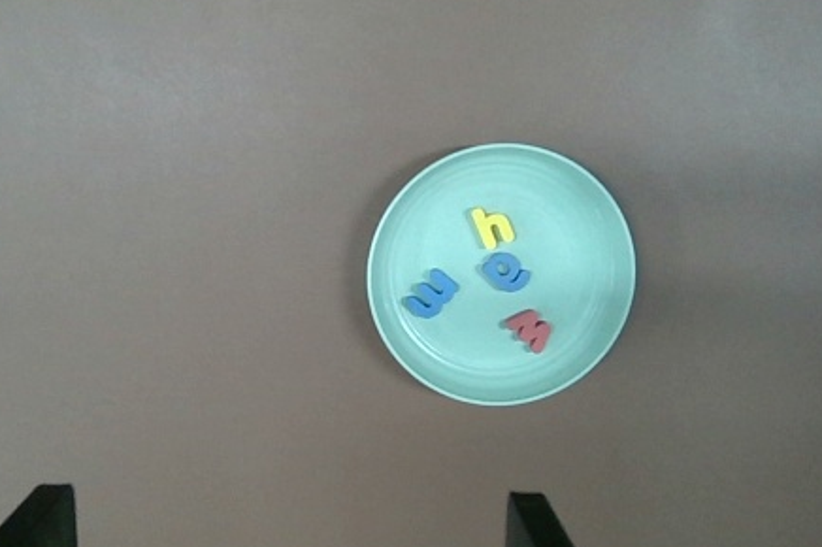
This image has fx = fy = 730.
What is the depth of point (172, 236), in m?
0.573
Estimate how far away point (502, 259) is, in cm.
55.8
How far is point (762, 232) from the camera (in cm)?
56.1
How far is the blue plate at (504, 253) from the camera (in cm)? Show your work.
True span: about 19.8 cm
Edge pixels: (368, 274), (634, 274)
Span in pixels = 634 - 368 = 266 px
Depth = focal length * true span / span in pixels = 730 * 19.8 / 266 = 54.3 cm
